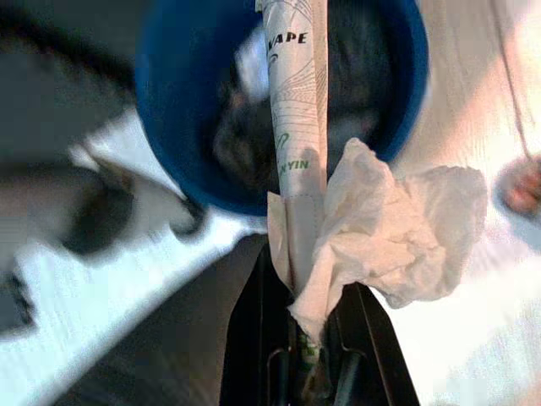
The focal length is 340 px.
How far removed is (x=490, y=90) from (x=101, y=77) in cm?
61.0

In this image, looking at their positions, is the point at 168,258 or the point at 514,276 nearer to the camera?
the point at 514,276

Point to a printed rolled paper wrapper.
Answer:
[296,127]

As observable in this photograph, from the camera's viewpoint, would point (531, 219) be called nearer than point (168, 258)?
Yes

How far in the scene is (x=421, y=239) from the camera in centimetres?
8.2

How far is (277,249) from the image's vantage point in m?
0.08

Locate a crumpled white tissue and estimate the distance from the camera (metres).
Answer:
(397, 236), 0.080 metres

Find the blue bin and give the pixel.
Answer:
(169, 127)

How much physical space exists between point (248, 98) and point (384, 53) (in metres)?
0.20

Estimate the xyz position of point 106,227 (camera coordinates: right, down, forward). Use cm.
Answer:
(-17.0, 2.9, 35.4)

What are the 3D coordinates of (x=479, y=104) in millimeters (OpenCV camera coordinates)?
(316, -143, 516)

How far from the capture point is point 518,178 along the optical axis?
0.51 m

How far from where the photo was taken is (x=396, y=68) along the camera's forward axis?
35.8cm

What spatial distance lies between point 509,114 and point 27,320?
1.04 metres

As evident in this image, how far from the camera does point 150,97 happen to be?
0.39 m

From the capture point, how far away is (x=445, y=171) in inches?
3.37

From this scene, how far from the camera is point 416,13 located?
1.004 ft

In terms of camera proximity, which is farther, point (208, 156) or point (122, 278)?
point (122, 278)

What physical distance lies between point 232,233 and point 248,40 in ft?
1.09

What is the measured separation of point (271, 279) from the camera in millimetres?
78
